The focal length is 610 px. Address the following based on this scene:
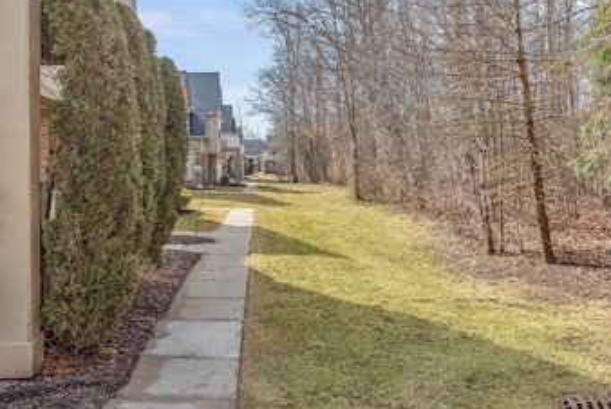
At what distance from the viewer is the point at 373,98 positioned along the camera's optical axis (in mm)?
20073

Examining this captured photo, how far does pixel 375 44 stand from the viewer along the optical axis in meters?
19.8

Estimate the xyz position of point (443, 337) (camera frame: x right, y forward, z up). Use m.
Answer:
(1.33, 5.94, -1.27)

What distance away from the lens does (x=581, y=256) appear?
10.4m

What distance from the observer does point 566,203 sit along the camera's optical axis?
10.9 metres

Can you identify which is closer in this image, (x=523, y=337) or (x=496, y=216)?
(x=523, y=337)

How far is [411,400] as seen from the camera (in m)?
4.26

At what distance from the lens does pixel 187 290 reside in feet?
25.5

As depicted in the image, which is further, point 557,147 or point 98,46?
point 557,147

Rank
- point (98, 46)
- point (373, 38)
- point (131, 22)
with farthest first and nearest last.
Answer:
1. point (373, 38)
2. point (131, 22)
3. point (98, 46)

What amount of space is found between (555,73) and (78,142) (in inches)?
300

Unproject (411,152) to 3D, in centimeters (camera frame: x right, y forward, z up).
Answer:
(321, 1847, 159)

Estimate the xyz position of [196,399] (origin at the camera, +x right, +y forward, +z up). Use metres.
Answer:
(-0.75, 4.20, -1.32)

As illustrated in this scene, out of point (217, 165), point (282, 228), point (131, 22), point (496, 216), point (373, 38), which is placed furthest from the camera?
point (217, 165)

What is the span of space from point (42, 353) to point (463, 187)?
925 cm

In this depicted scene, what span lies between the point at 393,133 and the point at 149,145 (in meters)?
14.3

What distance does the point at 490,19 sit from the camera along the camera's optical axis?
960 cm

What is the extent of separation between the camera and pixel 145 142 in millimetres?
5708

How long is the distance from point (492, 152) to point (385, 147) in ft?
33.3

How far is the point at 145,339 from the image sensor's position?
5.62m

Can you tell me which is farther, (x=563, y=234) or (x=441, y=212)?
(x=441, y=212)

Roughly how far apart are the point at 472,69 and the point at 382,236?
526cm

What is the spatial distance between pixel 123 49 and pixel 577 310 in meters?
5.86
